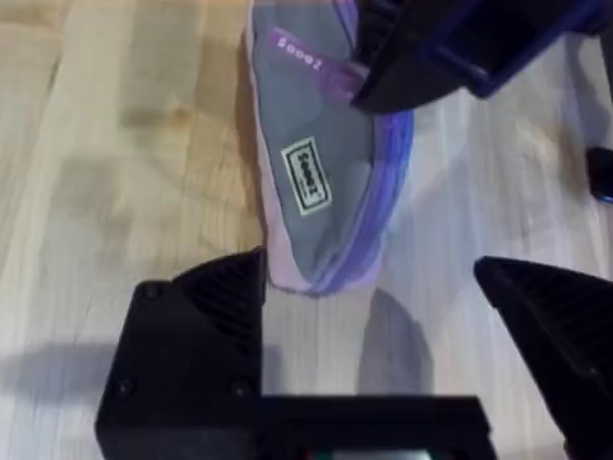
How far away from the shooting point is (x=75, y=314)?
0.819 ft

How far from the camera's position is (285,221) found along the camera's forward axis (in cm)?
26.5

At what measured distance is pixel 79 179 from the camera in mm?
275

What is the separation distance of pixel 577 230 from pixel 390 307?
0.574 ft

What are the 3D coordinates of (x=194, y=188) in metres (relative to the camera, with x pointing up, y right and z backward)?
(0.027, -0.072, -0.295)

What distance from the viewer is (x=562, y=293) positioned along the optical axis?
0.602 ft

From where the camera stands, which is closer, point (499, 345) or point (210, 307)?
point (210, 307)

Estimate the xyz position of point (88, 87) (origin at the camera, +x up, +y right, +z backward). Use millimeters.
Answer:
(94, -143, -296)

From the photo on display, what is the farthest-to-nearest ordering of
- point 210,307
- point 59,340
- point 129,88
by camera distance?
point 129,88 > point 59,340 > point 210,307

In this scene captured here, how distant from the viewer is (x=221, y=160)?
307mm

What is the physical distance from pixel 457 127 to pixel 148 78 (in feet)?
0.773

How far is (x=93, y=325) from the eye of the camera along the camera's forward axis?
9.86 inches

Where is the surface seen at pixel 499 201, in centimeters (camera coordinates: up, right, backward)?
(2.1, 14.4, -36.3)

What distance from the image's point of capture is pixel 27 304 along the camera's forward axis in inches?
9.60

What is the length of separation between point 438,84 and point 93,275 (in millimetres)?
207

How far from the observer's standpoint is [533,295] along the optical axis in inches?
7.20

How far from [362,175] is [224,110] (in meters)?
0.132

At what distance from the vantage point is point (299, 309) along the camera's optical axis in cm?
28.9

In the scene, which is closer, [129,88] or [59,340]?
[59,340]

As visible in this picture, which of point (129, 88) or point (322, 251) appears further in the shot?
point (129, 88)

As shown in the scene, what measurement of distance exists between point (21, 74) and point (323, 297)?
0.788ft

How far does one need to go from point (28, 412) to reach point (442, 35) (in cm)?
25.3

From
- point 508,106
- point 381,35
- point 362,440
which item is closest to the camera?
point 362,440
